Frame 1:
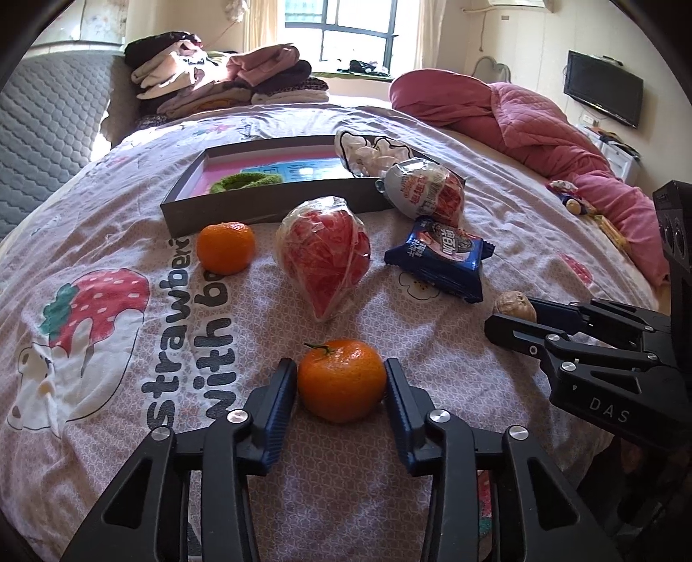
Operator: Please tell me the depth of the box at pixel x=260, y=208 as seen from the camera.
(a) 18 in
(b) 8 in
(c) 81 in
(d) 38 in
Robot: (b) 8 in
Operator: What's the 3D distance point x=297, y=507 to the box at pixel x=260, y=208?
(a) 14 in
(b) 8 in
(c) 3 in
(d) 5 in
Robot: (b) 8 in
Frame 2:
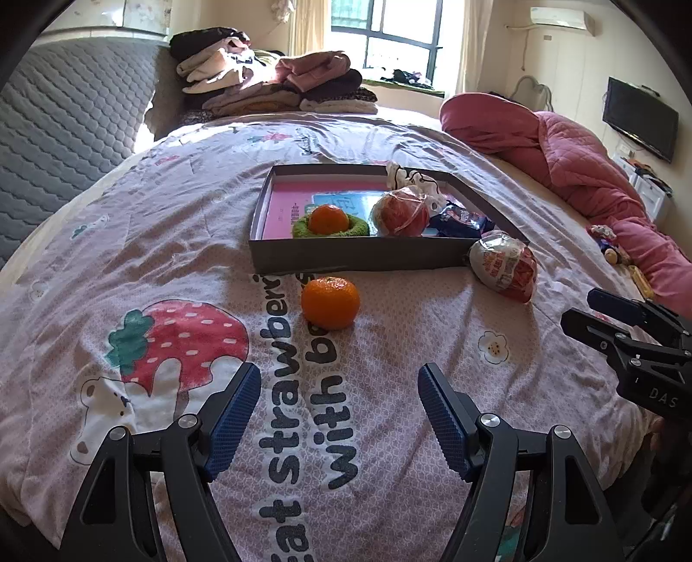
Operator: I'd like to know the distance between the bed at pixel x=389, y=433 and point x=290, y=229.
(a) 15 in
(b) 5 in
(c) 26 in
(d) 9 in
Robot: (d) 9 in
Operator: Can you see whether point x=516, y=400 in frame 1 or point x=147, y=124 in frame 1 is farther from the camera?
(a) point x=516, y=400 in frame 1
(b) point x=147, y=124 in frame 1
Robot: (b) point x=147, y=124 in frame 1
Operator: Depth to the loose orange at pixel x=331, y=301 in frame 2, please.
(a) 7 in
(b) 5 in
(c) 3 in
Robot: (a) 7 in
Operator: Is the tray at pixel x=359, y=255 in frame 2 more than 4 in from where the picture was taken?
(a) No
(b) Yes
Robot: (b) Yes
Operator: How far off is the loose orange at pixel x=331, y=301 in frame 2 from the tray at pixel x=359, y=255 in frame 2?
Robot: 3 in
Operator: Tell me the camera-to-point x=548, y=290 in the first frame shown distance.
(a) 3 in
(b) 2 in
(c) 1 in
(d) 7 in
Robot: (d) 7 in
